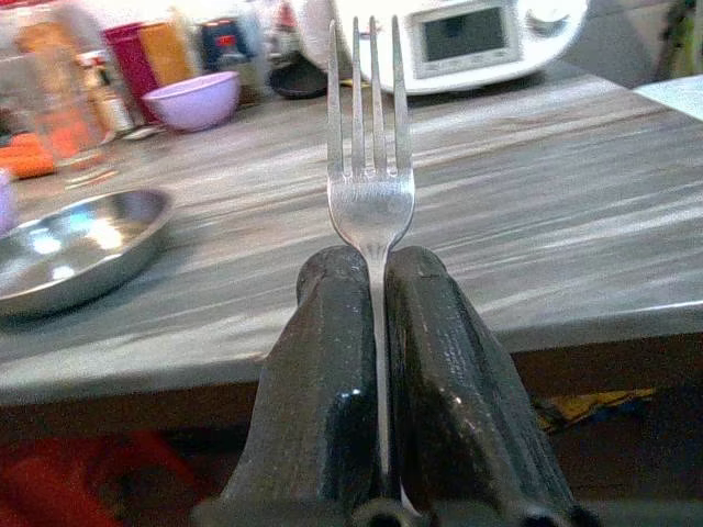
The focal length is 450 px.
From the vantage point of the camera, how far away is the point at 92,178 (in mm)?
541

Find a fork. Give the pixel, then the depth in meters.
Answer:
(372, 203), 0.116 meters

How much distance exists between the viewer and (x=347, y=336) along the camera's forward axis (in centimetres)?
6.5

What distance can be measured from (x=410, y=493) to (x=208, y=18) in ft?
2.83

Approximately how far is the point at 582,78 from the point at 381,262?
1.687 feet

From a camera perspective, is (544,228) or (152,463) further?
(152,463)

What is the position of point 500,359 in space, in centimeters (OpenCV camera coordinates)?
(2.2, 1.5, 6.5)

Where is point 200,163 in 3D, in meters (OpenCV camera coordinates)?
(-0.184, -0.114, 0.541)

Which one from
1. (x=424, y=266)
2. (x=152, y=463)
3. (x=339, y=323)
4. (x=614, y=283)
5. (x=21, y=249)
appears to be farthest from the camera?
(x=152, y=463)

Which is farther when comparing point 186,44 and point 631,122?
point 186,44

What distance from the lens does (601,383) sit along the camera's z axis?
19.5 centimetres

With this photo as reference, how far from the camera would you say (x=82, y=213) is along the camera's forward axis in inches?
14.09

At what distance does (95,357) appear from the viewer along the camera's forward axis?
23.7cm

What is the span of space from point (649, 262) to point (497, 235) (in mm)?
76

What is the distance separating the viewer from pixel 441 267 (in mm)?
94

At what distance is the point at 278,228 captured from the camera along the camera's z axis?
328 millimetres

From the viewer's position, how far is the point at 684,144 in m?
0.31

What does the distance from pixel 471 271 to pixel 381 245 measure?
0.13m
